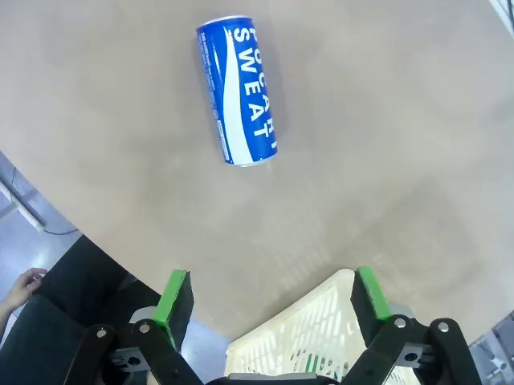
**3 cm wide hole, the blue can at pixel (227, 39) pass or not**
No

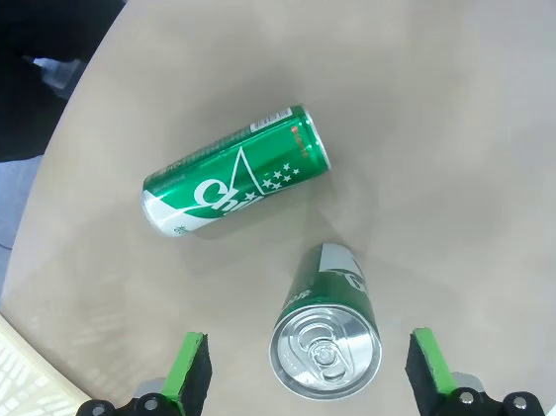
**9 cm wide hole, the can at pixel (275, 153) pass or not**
Yes

